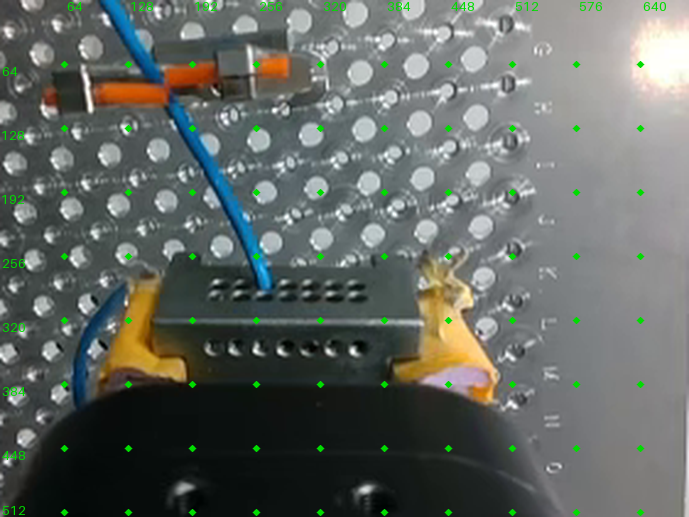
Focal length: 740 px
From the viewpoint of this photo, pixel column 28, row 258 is 33 cm away.
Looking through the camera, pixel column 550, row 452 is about 33 cm away.
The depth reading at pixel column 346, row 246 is 31 cm.
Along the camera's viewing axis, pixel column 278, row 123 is 30 cm out.
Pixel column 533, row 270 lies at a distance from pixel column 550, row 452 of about 8 cm.
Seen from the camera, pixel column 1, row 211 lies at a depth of 32 cm.
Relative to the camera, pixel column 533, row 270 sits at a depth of 31 cm.
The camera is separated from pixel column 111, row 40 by 30 cm.
